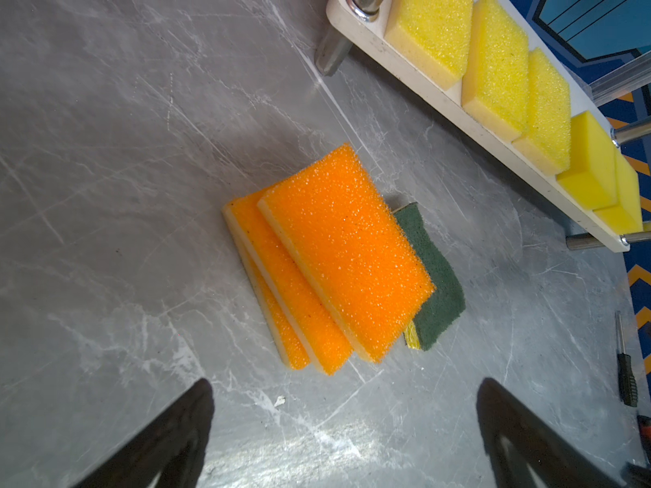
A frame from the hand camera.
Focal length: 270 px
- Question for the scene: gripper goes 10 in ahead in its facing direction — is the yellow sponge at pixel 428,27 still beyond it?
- no
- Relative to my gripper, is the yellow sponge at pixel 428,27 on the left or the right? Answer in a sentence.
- The yellow sponge at pixel 428,27 is positioned to the gripper's right.
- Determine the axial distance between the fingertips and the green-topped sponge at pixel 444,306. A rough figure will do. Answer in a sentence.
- Along the tool axis, the green-topped sponge at pixel 444,306 sits beyond the tool tip by 14 cm.
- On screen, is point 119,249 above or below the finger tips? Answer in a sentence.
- In the camera image, point 119,249 is above the finger tips.
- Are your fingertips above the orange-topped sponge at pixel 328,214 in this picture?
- No.
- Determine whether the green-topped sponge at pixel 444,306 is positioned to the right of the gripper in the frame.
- yes
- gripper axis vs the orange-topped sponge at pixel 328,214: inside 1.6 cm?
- no
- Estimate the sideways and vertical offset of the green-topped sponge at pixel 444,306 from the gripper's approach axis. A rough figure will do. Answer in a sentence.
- The sideways and vertical offset from the gripper's axis to the green-topped sponge at pixel 444,306 is 9 cm to the right and 8 cm down.
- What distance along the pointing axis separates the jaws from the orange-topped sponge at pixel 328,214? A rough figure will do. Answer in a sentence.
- Looking down the gripper's axis, the fingertips are behind the orange-topped sponge at pixel 328,214 by 9 cm.
